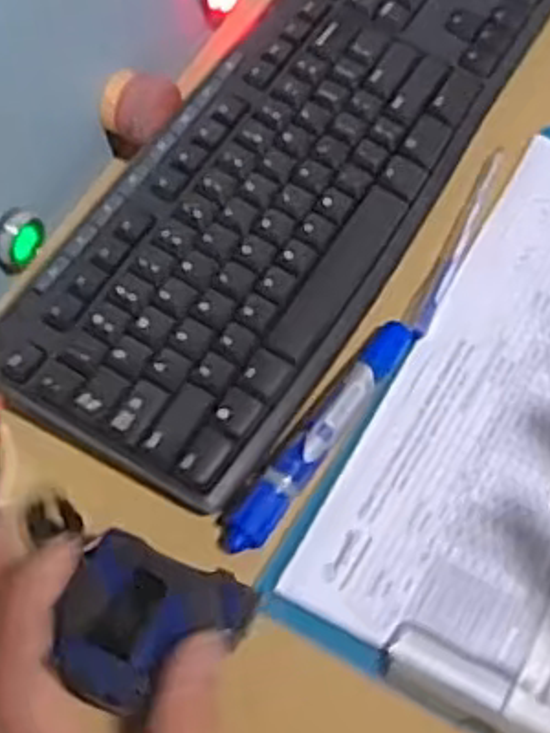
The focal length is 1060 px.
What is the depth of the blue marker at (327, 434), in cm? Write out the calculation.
Opposite edges: (404, 323), (227, 553)
Real span parallel to the image plane ~ 13.7 cm
Apparent span = sqrt((404 - 227)**2 + (553 - 323)**2) = 290 px
Distance = focal length * real span / apparent span = 1060 * 13.7 / 290 = 50.1 cm
